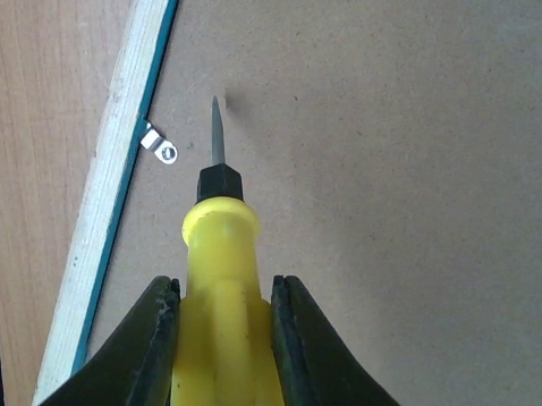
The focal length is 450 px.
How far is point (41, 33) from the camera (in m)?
0.20
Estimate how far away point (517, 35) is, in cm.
15.5
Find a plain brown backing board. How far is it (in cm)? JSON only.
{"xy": [396, 84], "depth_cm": 16.7}
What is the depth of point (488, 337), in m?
0.17
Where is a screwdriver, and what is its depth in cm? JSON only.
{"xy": [225, 368], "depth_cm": 7.8}
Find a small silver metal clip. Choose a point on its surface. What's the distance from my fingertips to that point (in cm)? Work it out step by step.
Where the fingertips would meet: pixel (225, 293), depth ~ 9.6 cm
Small silver metal clip: pixel (154, 143), depth ~ 19.0 cm
Ahead = object depth - fingertip depth = 19.0 - 9.6 = 9.4 cm
Right of the fingertips ~ -2.9 cm
Down from the fingertips ~ -3.2 cm
Total distance = sqrt(ahead**2 + right**2 + down**2) = sqrt(9.4**2 + (-2.9)**2 + (-3.2)**2) = 10.3 cm
